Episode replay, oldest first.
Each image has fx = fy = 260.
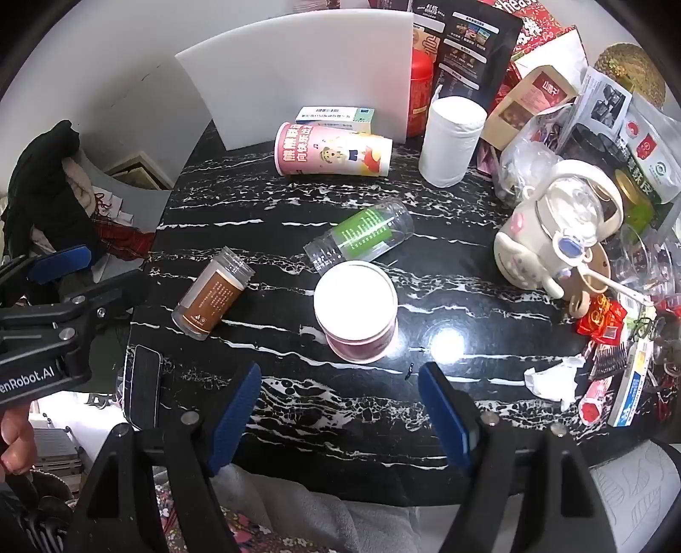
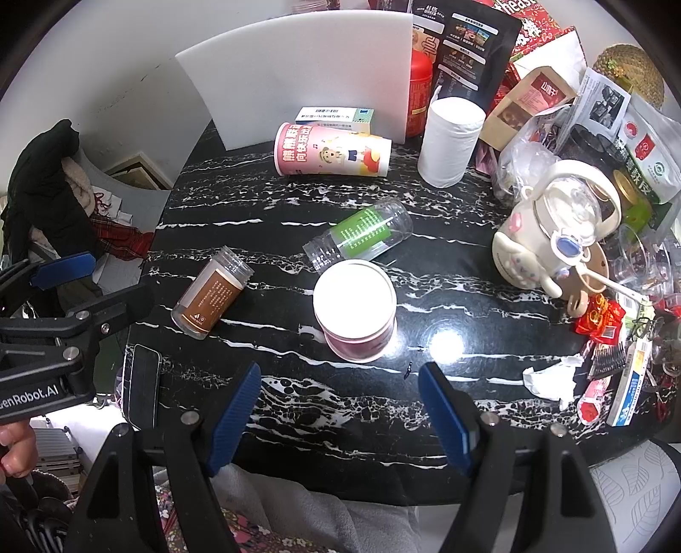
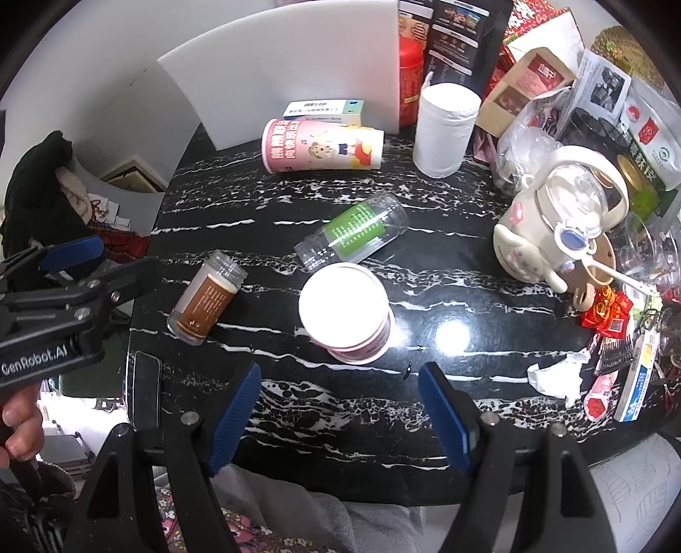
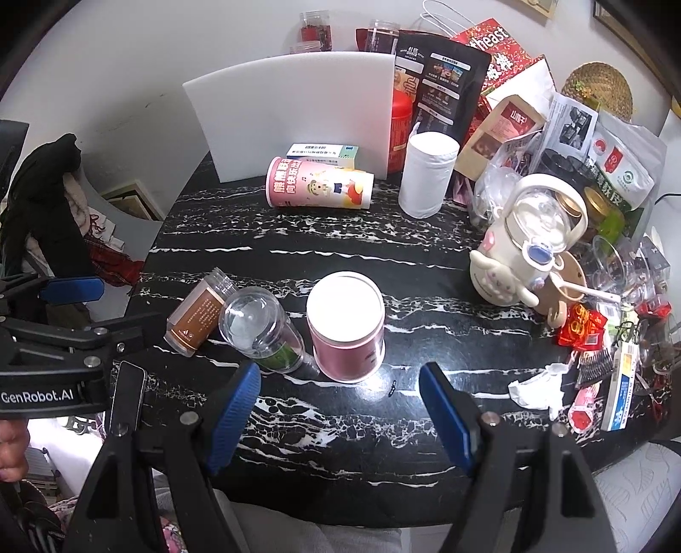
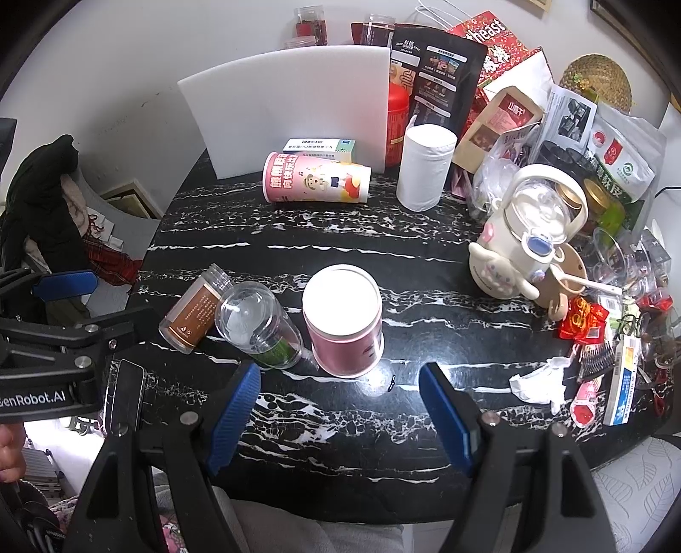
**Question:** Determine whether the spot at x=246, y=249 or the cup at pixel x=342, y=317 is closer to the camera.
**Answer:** The cup at pixel x=342, y=317

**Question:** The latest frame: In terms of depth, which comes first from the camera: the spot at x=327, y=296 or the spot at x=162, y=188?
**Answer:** The spot at x=327, y=296

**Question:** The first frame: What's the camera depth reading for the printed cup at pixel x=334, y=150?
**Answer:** 32.1 centimetres

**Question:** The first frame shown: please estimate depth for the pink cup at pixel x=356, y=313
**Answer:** 18.4 centimetres

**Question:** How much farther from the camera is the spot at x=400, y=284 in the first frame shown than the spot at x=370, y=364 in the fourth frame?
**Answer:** 5.9 centimetres

